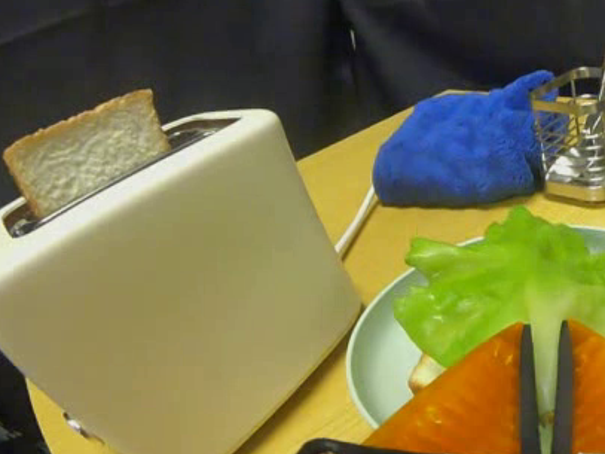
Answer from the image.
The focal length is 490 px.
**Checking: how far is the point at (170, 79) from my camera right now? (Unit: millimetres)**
927 mm

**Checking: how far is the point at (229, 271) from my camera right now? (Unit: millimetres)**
256 mm

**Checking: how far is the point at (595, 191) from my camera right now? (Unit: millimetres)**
339 mm

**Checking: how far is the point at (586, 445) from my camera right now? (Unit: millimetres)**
76 mm

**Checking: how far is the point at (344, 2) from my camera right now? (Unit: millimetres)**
993 mm

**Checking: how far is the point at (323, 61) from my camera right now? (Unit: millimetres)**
1067 mm

